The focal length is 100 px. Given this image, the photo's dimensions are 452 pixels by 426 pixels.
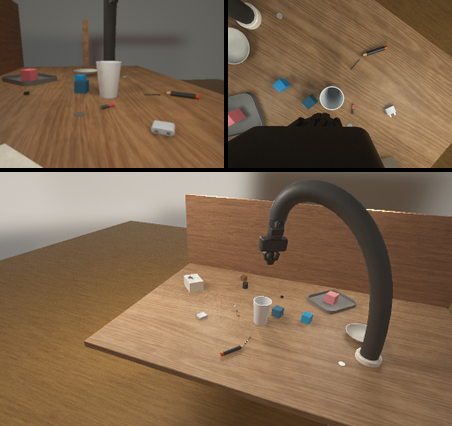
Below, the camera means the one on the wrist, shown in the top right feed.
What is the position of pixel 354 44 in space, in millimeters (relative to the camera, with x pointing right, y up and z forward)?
(60, 165, 412)

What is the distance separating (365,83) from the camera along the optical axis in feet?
1.428

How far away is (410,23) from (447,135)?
133.3cm

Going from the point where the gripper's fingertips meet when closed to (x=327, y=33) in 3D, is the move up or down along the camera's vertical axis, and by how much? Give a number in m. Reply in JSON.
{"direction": "up", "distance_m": 0.262}

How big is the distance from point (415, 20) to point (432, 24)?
0.228m

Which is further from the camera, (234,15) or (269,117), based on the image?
(269,117)

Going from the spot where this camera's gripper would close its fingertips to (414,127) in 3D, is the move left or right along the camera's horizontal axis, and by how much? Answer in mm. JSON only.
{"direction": "right", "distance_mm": 384}

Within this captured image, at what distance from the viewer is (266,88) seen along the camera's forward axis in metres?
0.431

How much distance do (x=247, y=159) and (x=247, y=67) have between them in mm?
521

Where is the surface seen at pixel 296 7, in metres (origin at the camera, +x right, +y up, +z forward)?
(-0.173, 0.304, 0.390)

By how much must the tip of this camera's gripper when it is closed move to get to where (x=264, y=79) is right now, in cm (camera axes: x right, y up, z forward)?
(-30.4, 7.2, 28.2)

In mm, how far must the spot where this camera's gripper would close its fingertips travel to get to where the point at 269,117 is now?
439

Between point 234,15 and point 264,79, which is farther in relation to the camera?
point 264,79

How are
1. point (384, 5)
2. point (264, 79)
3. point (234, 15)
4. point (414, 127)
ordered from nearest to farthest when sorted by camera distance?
point (234, 15) → point (264, 79) → point (414, 127) → point (384, 5)

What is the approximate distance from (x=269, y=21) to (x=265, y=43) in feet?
0.287

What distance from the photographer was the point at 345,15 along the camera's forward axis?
39.7cm

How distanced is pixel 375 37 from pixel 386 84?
0.207 metres

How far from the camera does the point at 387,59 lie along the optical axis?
16.64 inches

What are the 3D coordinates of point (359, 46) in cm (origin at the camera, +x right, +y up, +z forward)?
(8.2, 15.8, 41.4)

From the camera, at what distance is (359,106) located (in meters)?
0.448

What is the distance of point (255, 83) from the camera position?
0.427 metres

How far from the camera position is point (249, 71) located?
16.53 inches

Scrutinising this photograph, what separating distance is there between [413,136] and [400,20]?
53.0 cm

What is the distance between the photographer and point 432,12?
123.2cm

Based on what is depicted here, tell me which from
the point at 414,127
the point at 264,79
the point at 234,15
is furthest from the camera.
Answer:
the point at 414,127

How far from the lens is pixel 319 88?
0.434 m
